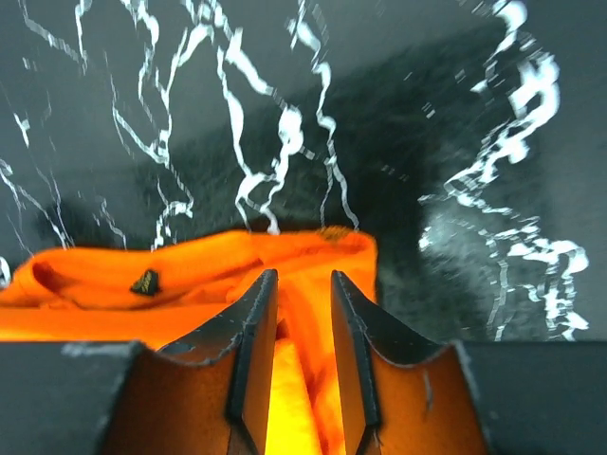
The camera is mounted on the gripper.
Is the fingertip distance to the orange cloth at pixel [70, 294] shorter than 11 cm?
Nope
